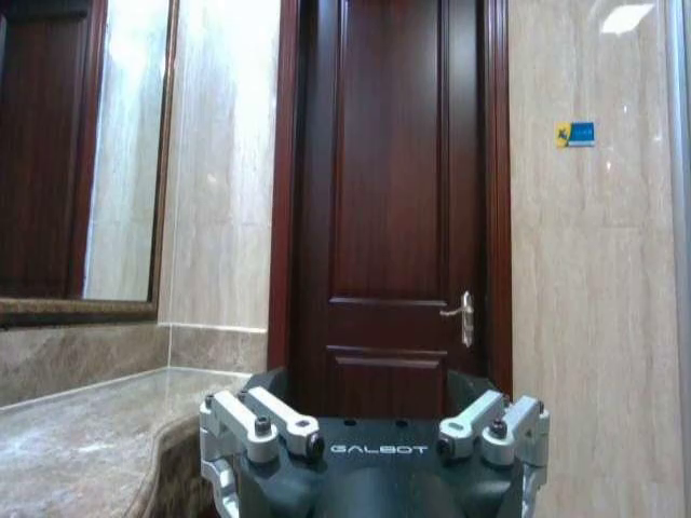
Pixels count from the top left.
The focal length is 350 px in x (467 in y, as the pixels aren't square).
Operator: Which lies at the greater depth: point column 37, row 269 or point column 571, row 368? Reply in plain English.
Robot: Of point column 37, row 269 and point column 571, row 368, the more distant from the viewpoint is point column 37, row 269.
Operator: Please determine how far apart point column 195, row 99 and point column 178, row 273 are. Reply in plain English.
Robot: Point column 178, row 273 lies at a distance from point column 195, row 99 of about 54 centimeters.
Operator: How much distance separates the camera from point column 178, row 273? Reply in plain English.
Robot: From where the picture was taken, point column 178, row 273 is about 135 centimeters away.
